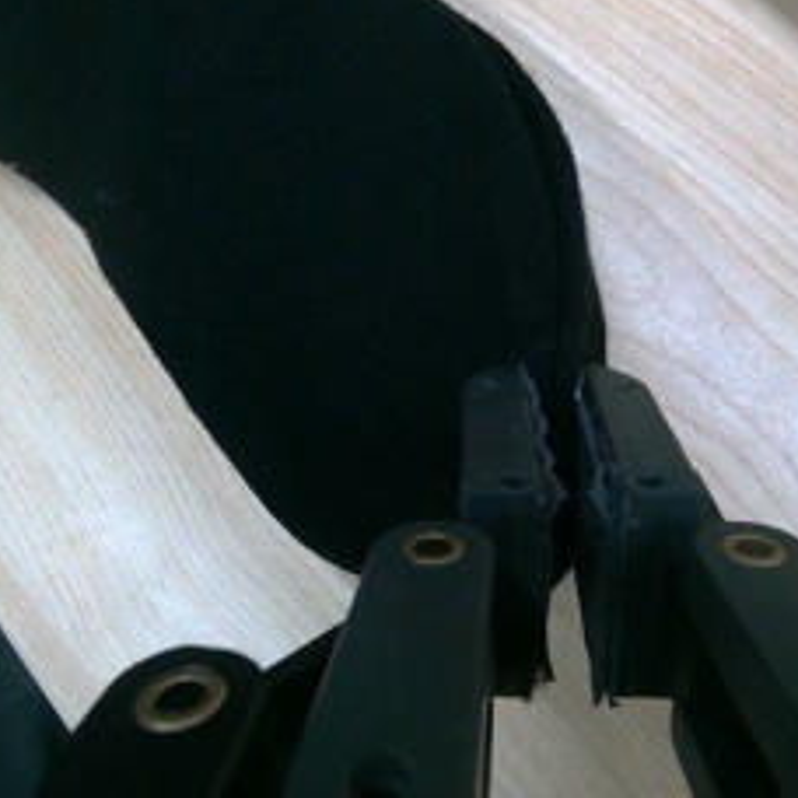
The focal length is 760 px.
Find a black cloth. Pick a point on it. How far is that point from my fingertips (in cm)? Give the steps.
Where the fingertips would meet: at (545, 421), depth ≈ 11.2 cm
Black cloth: at (292, 141), depth ≈ 13.3 cm
Ahead = object depth - fingertip depth = 13.3 - 11.2 = 2.1 cm
Right of the fingertips ≈ -4.2 cm
Down from the fingertips ≈ -4.8 cm
Total distance = √(ahead² + right² + down²) = √(2.1² + (-4.2)² + (-4.8)²) = 6.7 cm
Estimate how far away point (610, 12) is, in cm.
14.3
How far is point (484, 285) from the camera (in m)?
0.12
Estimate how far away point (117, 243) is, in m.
0.15
